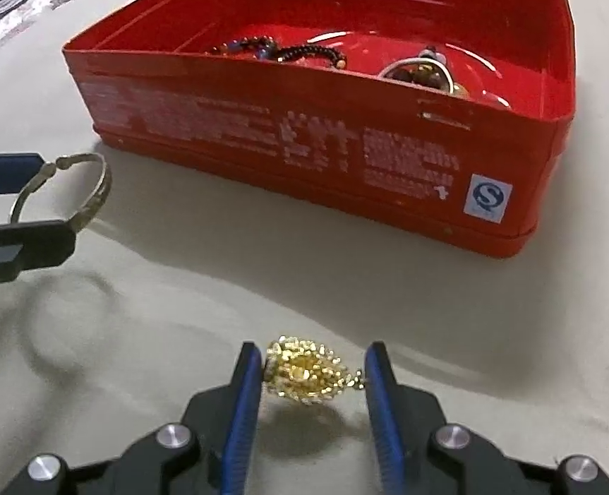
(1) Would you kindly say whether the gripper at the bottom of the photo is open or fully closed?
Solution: Partly open, around an item
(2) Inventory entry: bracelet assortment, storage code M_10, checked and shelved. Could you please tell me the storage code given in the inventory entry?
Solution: The storage code given in the entry is M_10.
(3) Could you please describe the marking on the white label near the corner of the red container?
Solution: A blue, S-like symbol
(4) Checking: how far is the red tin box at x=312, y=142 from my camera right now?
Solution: Roughly 164 millimetres.
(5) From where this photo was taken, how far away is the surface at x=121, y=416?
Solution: Roughly 137 millimetres.
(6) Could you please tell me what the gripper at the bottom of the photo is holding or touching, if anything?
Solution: It is holding a shiny gold-coloured piece that looks like jewellery between its two jaws.
